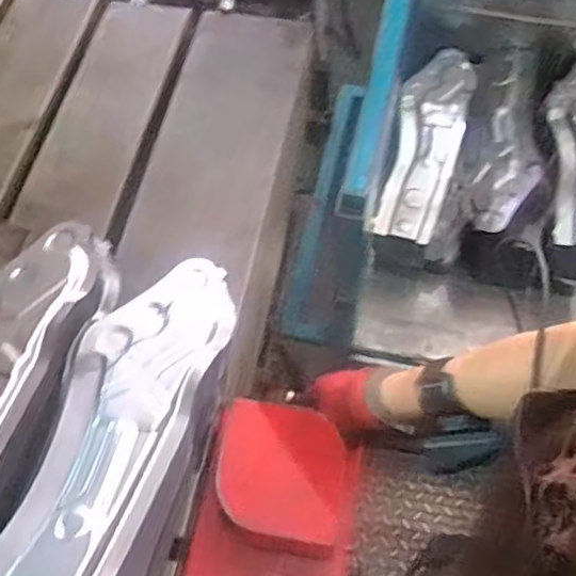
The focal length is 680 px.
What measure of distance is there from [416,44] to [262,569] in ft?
3.32

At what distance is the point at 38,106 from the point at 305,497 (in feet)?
2.08

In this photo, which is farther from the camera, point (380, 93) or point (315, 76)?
point (380, 93)

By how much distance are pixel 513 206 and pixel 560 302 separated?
0.22 metres

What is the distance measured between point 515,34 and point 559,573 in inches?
46.97

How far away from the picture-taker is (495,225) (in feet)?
3.80

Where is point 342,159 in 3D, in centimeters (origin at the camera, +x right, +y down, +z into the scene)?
(10.0, -23.5, 123.5)

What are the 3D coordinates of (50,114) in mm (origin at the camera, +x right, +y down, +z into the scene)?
(-280, -205, 799)

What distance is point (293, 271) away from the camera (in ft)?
4.02

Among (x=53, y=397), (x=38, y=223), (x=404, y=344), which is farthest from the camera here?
(x=404, y=344)

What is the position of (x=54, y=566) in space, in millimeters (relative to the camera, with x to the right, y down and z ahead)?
(-168, 201, 492)

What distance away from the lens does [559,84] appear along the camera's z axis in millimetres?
1290

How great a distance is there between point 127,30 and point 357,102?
535mm

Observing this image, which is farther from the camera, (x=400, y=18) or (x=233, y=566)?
(x=400, y=18)

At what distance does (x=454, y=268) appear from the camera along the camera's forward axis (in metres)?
1.25

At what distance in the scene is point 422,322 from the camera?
48.95 inches

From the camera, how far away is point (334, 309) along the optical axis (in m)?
1.23

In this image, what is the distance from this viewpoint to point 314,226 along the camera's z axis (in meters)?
1.23

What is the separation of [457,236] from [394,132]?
8.81 inches

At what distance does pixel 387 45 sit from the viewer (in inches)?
50.84

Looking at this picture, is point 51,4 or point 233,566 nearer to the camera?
point 233,566

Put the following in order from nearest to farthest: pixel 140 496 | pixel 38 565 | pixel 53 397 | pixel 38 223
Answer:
1. pixel 38 565
2. pixel 140 496
3. pixel 53 397
4. pixel 38 223

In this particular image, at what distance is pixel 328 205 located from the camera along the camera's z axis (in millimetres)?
1224
